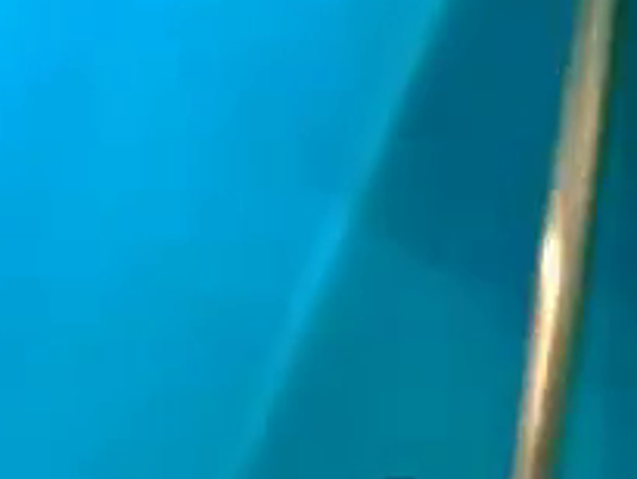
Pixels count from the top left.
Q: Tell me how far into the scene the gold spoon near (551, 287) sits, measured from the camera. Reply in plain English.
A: Approximately 12.6cm.
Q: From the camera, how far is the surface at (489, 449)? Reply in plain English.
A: I'd say 13.7cm.
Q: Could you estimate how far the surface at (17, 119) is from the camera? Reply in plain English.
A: The surface at (17, 119) sits about 11.3cm away.
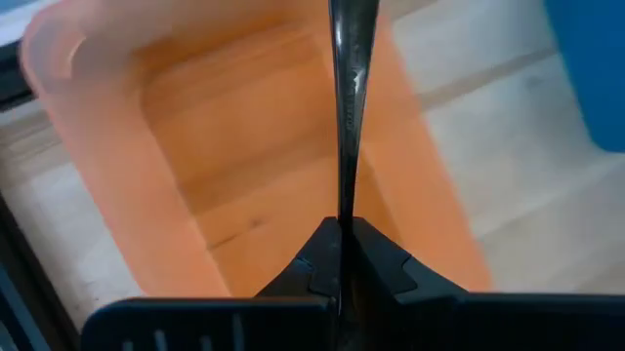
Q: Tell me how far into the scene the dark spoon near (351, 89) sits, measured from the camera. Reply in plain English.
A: Approximately 8.5cm.
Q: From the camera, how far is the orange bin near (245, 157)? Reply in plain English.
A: I'd say 18.5cm.
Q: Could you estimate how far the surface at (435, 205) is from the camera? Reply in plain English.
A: The surface at (435, 205) sits about 20.0cm away.
